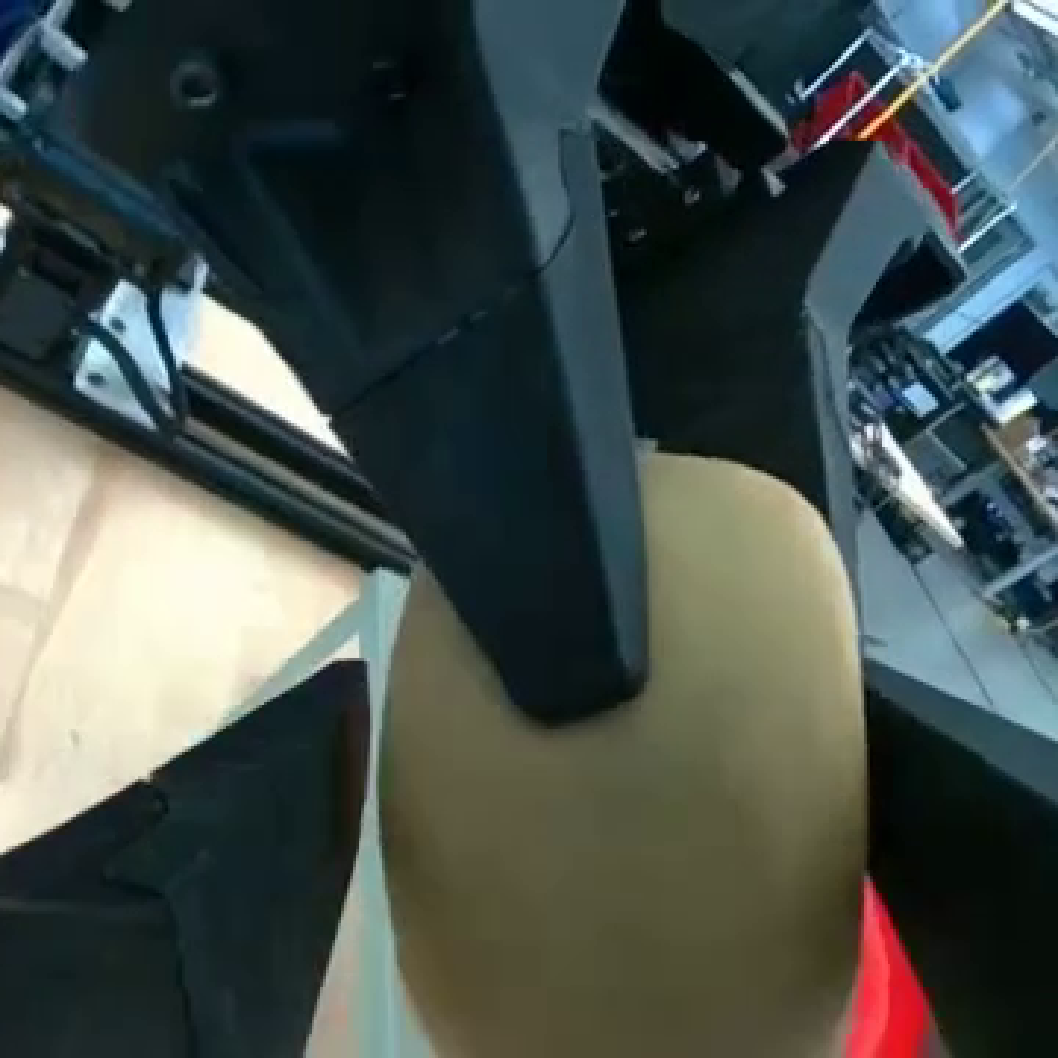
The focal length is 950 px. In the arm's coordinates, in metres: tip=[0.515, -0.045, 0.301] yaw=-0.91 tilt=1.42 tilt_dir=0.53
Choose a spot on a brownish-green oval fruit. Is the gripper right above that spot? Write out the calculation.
Brownish-green oval fruit: at (627, 850)
Where the gripper would land: (592, 693)
Offset right in the picture ≈ -0.002 m
Offset up in the picture ≈ -0.026 m
Picture right, in the arm's axes = (cos(yaw), sin(yaw)) = (cos(-0.91), sin(-0.91)) = (0.614, -0.790)
Picture up, in the arm's axes = (-sin(yaw), cos(yaw)) = (0.790, 0.614)
Move = offset right × picture right + offset up × picture up = -0.002 × (0.614, -0.790) + (-0.026) × (0.790, 0.614) = (-0.022, -0.014) m
Goal = tip + move = (0.515, -0.045) + (-0.022, -0.014) = (0.493, -0.059) m
Length of the move = √((-0.022)² + (-0.014)²) = 0.026 m
Lined up (within 0.02 m)? 0.026 ≥ 0.02, so no
